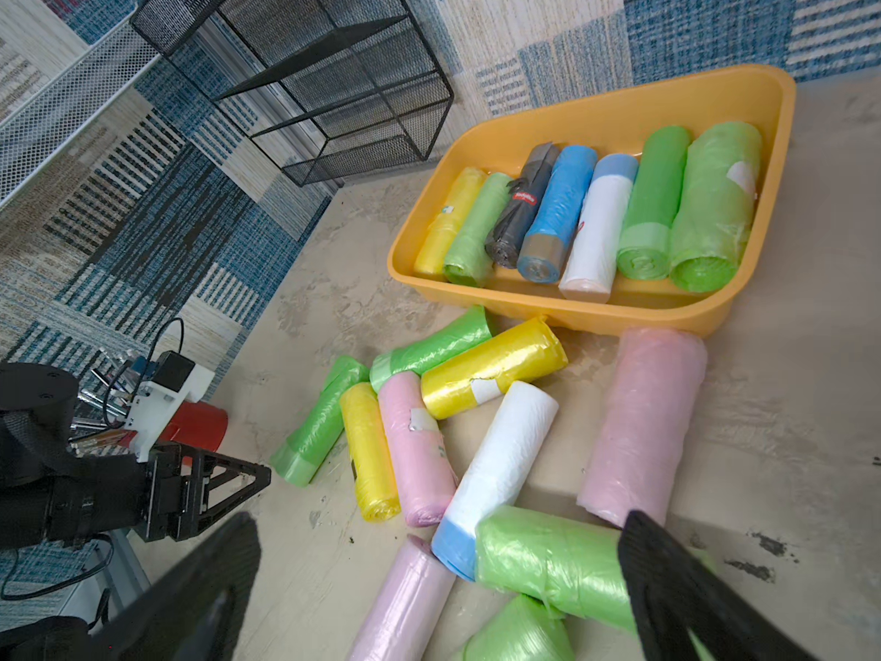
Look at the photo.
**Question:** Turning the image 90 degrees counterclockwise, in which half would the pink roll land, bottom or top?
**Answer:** top

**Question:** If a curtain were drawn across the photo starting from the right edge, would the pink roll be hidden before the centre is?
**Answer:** yes

